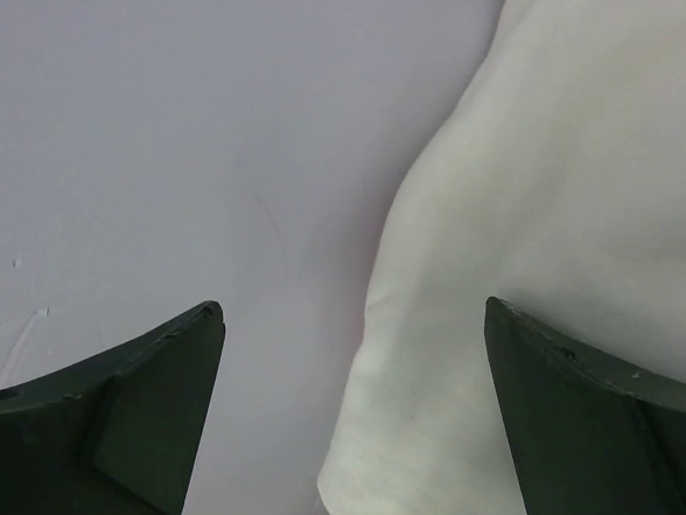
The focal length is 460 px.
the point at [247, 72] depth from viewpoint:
157 mm
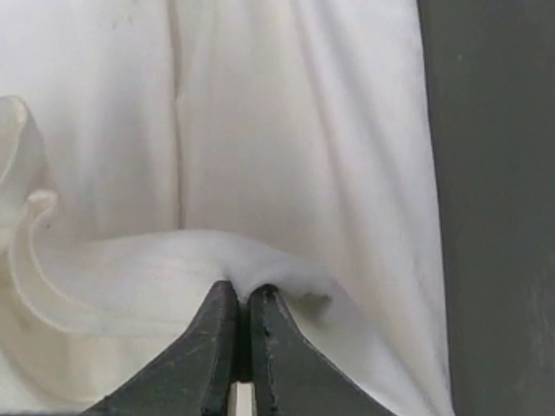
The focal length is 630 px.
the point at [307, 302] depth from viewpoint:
162 mm
